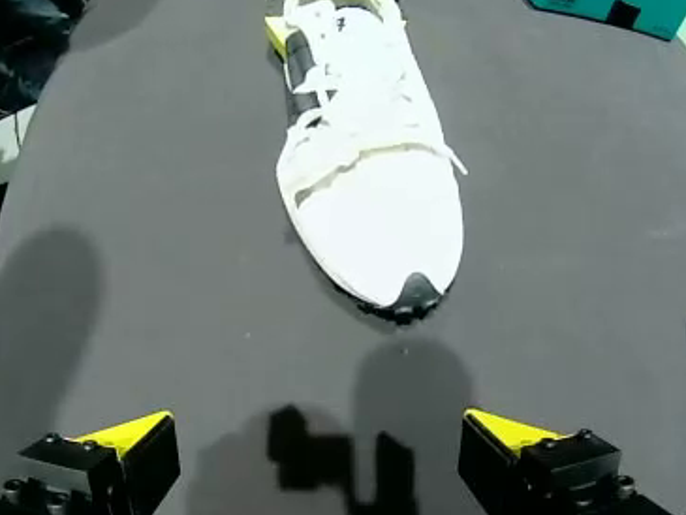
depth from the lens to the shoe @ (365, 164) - 0.22 m.
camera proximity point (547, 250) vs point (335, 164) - Point (335, 164).
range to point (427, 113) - 0.23 m.
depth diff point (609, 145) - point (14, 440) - 0.10 m.
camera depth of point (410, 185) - 0.21 m.
